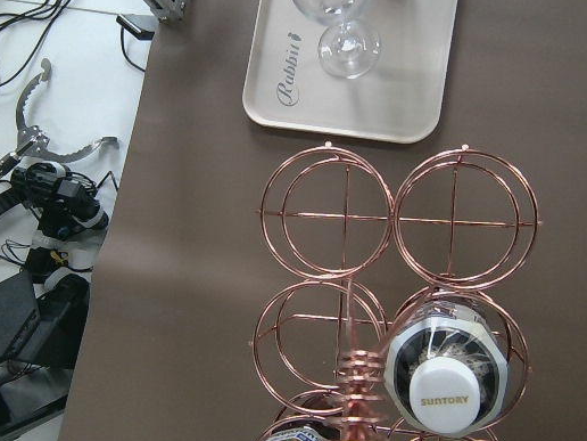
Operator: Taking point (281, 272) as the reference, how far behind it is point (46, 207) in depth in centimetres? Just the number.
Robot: 8.9
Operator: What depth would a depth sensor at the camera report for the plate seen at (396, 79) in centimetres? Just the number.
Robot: 58.3
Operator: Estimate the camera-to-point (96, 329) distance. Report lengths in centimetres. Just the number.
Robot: 62.5
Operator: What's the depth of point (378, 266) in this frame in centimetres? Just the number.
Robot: 56.7
